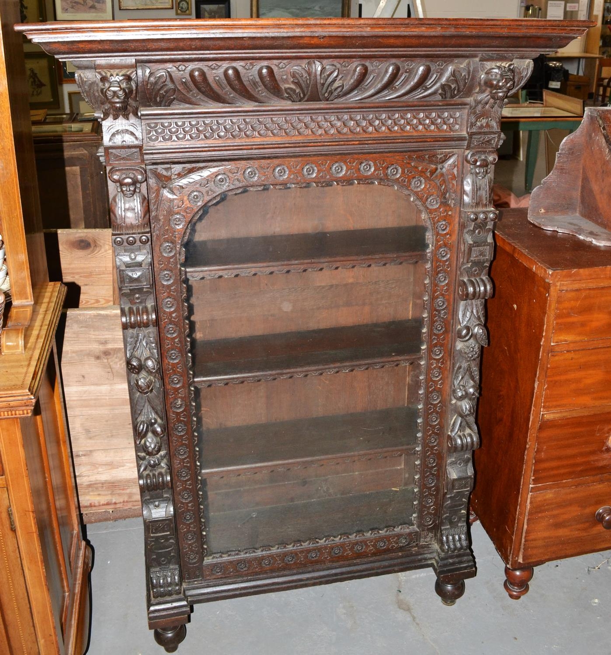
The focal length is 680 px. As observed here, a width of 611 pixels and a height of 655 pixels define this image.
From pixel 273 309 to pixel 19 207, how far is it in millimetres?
645

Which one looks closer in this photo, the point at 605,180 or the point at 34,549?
the point at 34,549

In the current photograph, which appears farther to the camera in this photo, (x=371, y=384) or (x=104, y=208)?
(x=104, y=208)

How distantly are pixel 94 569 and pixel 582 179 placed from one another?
183 centimetres

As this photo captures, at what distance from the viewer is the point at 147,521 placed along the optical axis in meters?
1.70

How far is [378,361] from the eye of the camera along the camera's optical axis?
1701 mm

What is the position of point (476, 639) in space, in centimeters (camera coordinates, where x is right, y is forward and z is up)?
(47, 187, -86)

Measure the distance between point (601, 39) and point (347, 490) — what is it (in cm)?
875

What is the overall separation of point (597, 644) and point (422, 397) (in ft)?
2.76

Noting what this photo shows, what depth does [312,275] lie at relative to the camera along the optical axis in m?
1.77

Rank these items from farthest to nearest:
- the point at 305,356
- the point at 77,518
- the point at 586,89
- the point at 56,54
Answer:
the point at 586,89 → the point at 77,518 → the point at 305,356 → the point at 56,54

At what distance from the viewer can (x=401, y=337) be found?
5.78 feet

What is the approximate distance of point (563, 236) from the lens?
1794 mm

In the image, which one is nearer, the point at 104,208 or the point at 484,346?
the point at 484,346

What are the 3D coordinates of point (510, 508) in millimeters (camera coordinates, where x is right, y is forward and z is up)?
(577, 1918, -511)

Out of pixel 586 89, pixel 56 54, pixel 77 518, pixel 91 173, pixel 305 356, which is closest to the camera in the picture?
pixel 56 54

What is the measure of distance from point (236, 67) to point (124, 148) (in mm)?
274

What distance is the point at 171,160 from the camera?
1.40 meters

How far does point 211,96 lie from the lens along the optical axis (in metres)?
1.36

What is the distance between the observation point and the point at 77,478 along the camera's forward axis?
216 cm

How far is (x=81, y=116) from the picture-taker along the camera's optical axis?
13.0 feet

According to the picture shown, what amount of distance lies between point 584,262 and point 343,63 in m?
0.75

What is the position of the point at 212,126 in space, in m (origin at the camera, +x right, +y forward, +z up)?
(-0.19, 1.39, 0.41)
